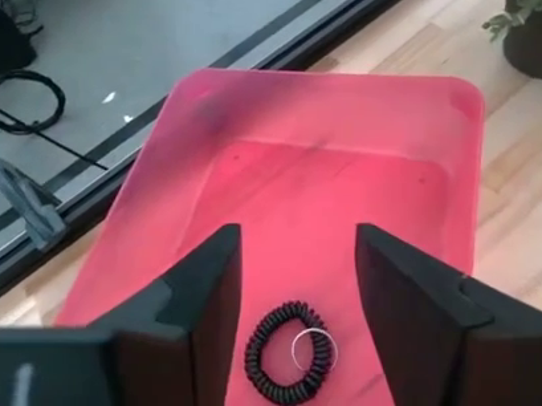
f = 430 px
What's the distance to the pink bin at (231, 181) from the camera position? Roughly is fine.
About 0.31 meters
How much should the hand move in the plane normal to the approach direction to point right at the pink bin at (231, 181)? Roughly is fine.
Left 0.03 meters / down 0.06 meters
